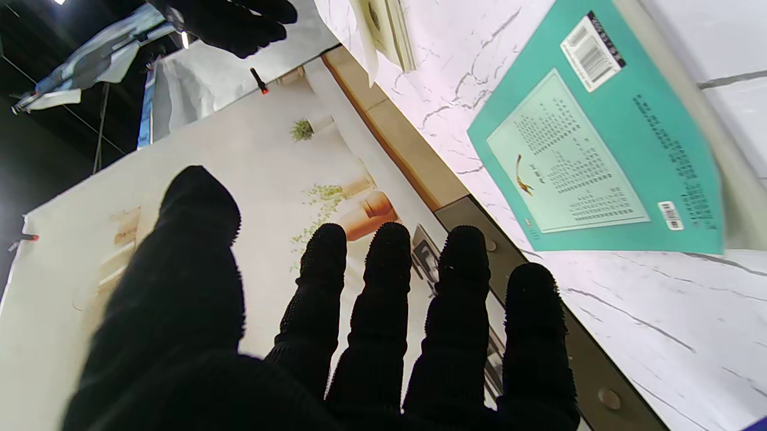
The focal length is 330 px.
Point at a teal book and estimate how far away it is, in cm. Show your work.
Position in the image: (599, 143)
Endpoints: (527, 42), (653, 250)
Span in pixels = √((653 − 527)² + (250 − 42)²) = 243 px
Actual span ≈ 14.0 cm
Depth = focal length × actual span ÷ span in pixels = 330 × 14.0 ÷ 243 = 19.0 cm
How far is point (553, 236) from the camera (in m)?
0.280
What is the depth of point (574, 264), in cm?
28.5
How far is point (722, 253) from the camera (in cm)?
14.4
